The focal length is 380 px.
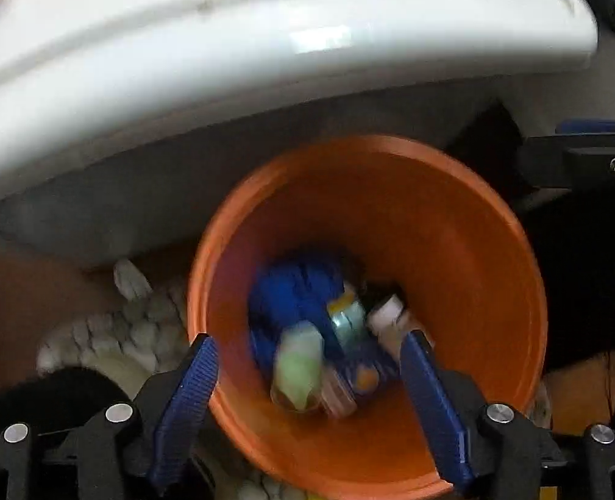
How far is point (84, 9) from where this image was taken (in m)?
0.166

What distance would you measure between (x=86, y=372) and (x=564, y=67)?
485mm

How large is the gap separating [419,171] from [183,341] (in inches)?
13.95

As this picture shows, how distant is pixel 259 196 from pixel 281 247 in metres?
0.159

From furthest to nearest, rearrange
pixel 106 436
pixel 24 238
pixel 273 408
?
pixel 273 408 > pixel 24 238 > pixel 106 436

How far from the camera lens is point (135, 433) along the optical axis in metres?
0.069

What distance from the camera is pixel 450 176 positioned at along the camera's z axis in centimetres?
24.7

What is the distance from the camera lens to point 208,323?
8.87 inches

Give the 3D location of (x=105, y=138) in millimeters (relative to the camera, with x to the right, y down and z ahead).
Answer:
(-94, -52, 151)

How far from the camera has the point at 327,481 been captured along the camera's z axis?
197mm

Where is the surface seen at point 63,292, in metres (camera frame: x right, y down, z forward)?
(-0.356, 0.062, 0.461)

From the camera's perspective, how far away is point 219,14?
17.2cm

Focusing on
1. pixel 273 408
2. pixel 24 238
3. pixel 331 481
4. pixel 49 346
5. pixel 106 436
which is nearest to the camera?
pixel 106 436

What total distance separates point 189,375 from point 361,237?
0.322m

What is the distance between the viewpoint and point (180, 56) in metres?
0.159

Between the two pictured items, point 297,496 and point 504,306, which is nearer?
point 504,306

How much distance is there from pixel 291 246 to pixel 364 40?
9.89 inches

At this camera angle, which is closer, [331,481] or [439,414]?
[439,414]

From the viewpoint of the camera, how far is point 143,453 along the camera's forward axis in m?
0.065

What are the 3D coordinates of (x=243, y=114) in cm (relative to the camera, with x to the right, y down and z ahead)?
(-3.1, -6.6, 17.2)

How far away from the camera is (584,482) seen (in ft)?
0.162

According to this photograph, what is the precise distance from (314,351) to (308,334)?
0.019m

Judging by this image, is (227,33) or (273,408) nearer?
(227,33)
